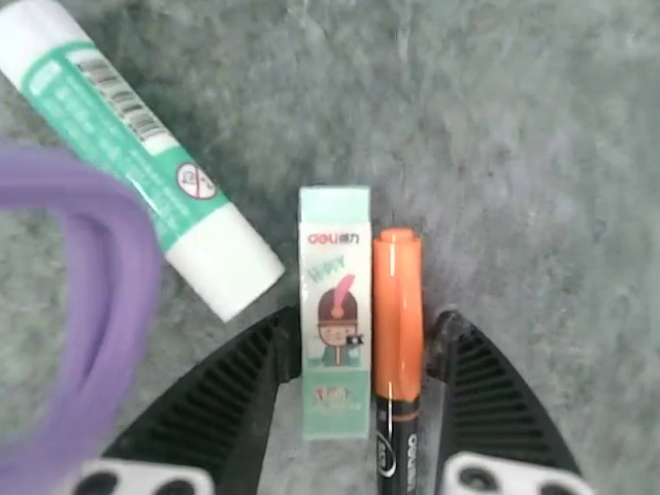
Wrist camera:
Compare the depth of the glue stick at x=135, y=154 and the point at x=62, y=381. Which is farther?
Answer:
The point at x=62, y=381.
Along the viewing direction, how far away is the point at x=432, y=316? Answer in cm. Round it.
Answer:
12cm.
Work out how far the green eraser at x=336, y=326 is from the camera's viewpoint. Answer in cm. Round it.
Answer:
11cm.
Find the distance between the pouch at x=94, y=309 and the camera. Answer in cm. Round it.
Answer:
12cm.
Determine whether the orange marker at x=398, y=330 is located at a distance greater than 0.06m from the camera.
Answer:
Yes.
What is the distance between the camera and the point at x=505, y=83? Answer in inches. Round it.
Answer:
5in.
